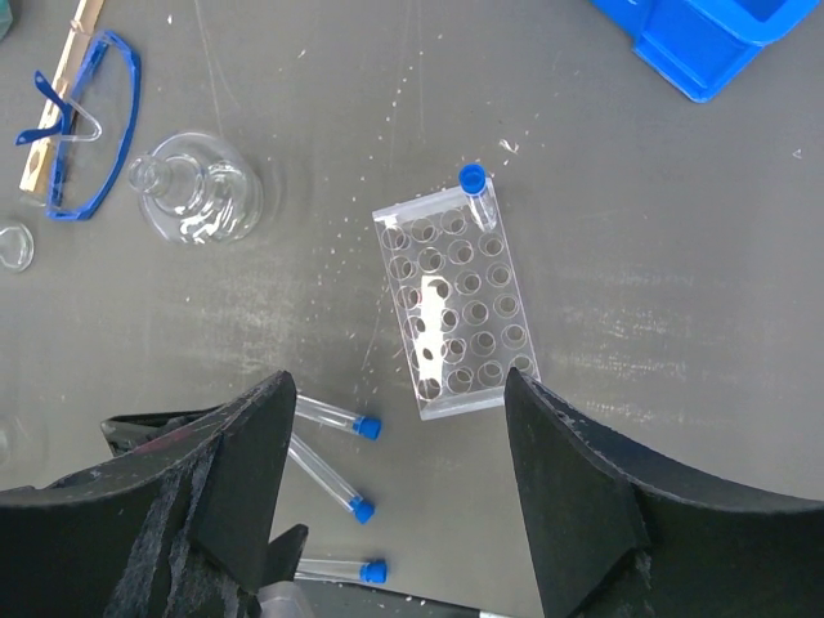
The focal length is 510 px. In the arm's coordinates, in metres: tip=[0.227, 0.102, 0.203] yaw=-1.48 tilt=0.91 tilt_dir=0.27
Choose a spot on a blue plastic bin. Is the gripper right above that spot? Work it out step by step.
Blue plastic bin: pixel (697, 41)
Where the gripper would land: (467, 350)
Error right in the picture ≈ 0.125 m
Error up in the picture ≈ 0.164 m
Picture right, in the arm's axes = (cos(yaw), sin(yaw)) = (cos(-1.48), sin(-1.48)) = (0.091, -0.996)
Picture up, in the arm's axes = (-sin(yaw), cos(yaw)) = (0.996, 0.091)
Move = error right · picture right + error up · picture up = 0.125 · (0.091, -0.996) + 0.164 · (0.996, 0.091) = (0.175, -0.110) m
Target = tip + move = (0.227, 0.102) + (0.175, -0.110) = (0.402, -0.008) m
Distance to move = √(0.175² + (-0.110)²) = 0.207 m
Lined up (within 0.02 m)? 0.207 ≥ 0.02, so no
